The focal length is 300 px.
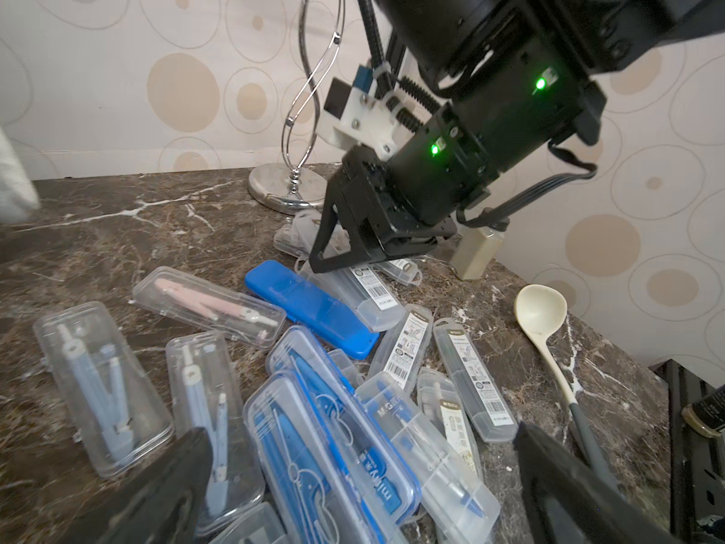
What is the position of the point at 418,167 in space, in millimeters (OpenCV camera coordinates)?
(35, -62, 195)

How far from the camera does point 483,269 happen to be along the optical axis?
1.591 ft

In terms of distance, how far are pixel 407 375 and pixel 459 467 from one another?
88 millimetres

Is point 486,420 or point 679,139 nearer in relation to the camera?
point 486,420

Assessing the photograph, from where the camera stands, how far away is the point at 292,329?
10.48 inches

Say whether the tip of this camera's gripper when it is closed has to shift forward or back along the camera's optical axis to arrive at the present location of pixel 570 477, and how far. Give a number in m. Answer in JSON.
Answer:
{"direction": "back", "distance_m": 0.024}

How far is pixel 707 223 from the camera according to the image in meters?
0.438

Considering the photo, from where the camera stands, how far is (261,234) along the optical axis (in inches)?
16.77

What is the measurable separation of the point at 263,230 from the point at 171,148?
0.752 feet

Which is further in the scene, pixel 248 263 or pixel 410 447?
pixel 248 263

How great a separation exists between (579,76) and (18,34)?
543mm

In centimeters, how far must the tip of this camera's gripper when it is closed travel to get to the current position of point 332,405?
14.0

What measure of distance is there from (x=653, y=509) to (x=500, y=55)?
40.2 cm

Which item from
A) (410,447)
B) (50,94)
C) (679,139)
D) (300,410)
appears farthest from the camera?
(679,139)

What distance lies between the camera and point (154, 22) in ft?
1.323

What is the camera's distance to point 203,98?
49.3 cm

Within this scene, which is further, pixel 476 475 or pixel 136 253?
pixel 136 253

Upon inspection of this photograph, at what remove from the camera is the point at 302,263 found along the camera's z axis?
40.5 cm

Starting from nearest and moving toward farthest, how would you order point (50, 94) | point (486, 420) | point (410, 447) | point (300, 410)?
1. point (300, 410)
2. point (410, 447)
3. point (486, 420)
4. point (50, 94)

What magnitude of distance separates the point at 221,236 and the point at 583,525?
417 millimetres

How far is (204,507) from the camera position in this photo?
0.613ft

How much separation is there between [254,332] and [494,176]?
23.9 centimetres

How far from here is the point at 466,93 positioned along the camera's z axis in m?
0.174

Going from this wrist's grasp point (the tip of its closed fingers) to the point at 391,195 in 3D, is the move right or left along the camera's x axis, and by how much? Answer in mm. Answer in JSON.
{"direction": "right", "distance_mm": 19}

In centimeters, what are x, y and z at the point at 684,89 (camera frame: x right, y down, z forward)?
(44.5, -23.6, 42.1)

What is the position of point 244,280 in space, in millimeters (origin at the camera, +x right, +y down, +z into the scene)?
(-138, 10, 352)

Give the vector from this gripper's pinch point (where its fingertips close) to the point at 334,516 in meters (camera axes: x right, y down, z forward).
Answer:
(-0.017, 0.084, 0.083)
